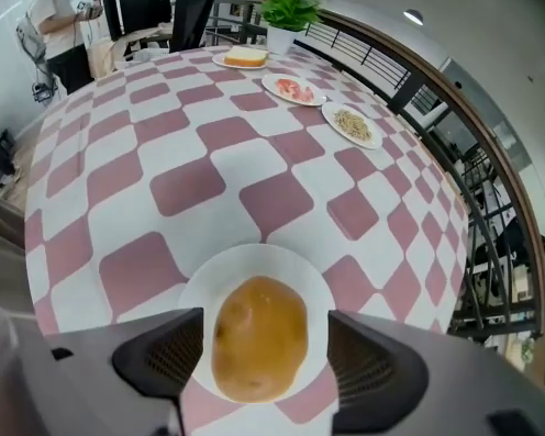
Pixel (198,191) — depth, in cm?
18.7 centimeters

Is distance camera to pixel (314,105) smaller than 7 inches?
No

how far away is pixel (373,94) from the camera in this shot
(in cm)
53.4 centimeters

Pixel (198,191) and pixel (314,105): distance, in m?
0.326 meters

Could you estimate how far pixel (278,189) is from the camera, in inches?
8.5 inches

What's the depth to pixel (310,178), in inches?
9.3 inches

